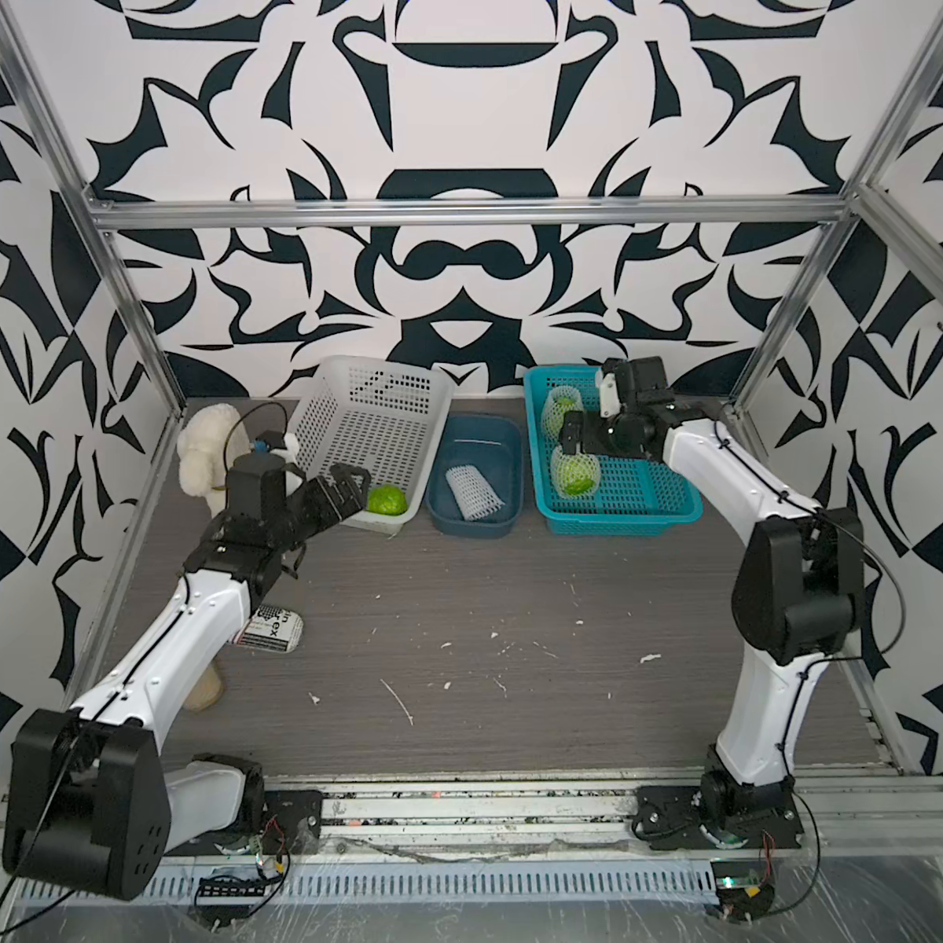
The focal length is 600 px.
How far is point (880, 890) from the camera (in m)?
0.71
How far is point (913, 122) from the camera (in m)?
0.83
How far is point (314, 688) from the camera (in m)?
0.87
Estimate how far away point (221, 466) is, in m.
0.89
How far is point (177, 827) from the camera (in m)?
0.53
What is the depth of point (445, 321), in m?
1.13
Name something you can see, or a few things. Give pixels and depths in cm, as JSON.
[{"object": "right green circuit board", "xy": [742, 891], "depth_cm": 71.5}]
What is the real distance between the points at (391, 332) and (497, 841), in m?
0.84
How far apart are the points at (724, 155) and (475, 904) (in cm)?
107.5
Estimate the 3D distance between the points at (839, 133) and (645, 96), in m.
0.30
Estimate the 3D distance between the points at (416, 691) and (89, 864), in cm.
51.0
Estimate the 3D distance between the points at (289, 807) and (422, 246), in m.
0.86
